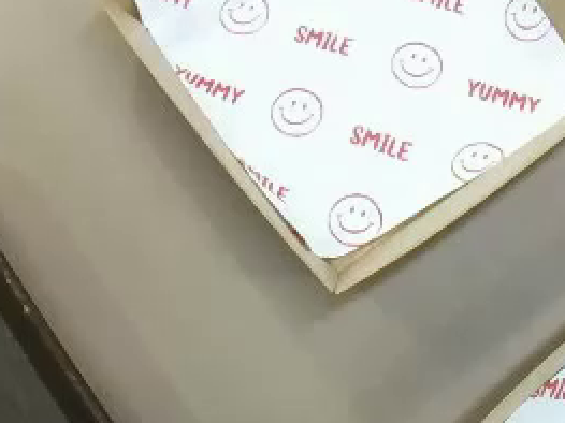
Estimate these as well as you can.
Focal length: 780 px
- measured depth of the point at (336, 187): 0.26 metres
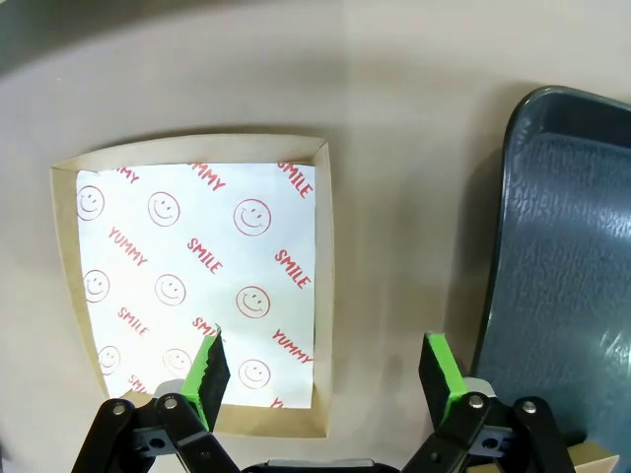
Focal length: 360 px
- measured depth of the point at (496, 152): 0.15 metres
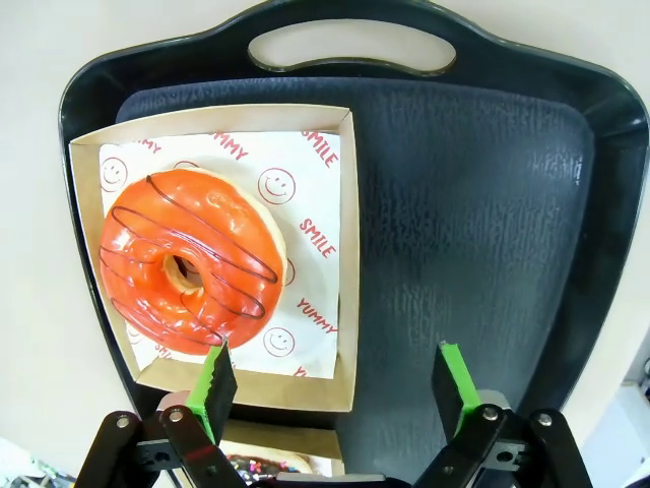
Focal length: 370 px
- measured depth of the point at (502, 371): 0.20 metres
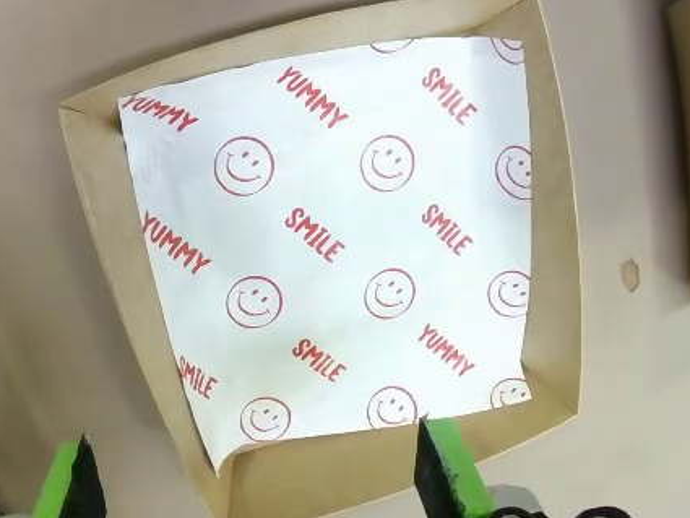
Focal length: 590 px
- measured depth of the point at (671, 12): 0.19 metres
